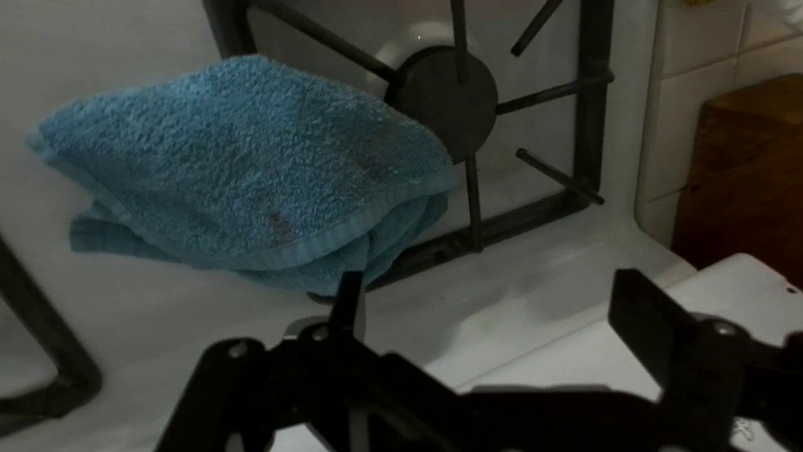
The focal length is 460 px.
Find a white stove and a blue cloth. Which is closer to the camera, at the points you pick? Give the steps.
White stove: pixel (452, 326), depth: about 39.7 cm
Blue cloth: pixel (250, 164), depth: about 24.0 cm
Compare the depths: 24.0 < 39.7
Answer: blue cloth
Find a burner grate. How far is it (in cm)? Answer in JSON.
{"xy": [590, 125], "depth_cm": 38.0}
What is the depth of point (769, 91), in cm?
39.1
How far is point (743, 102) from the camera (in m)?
0.384
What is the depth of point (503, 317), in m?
0.405
